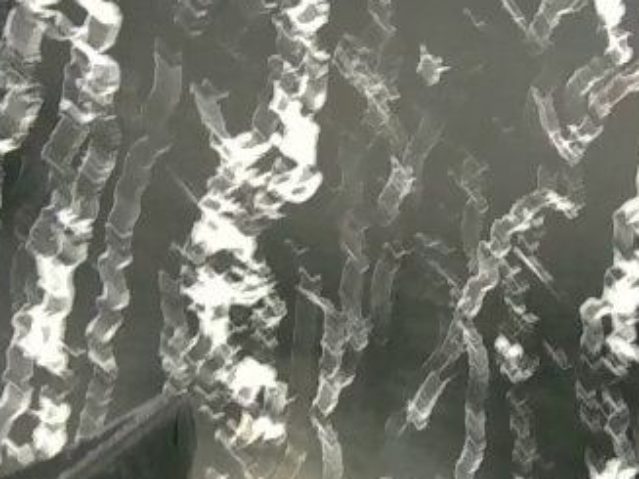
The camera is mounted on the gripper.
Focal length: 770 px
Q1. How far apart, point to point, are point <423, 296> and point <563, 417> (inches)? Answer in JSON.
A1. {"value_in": 3.7}

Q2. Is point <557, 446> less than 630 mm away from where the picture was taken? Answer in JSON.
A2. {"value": true}

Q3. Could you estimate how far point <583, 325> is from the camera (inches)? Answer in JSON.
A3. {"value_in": 14.4}

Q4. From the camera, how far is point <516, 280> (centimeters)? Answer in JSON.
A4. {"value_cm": 38.4}

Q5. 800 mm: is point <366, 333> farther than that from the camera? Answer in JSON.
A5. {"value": false}

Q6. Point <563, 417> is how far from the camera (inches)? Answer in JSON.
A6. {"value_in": 14.0}

